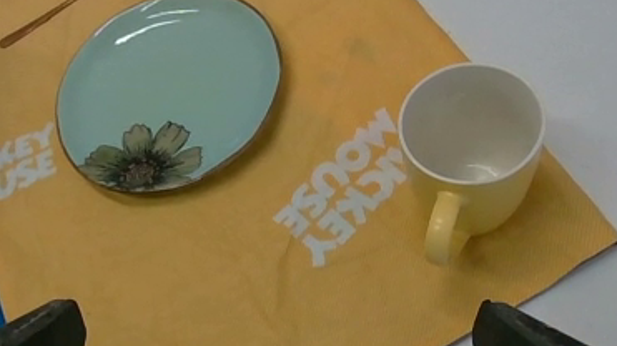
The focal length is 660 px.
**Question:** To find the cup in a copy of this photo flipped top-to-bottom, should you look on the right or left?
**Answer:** right

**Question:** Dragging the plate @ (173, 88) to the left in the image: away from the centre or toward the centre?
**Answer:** away from the centre

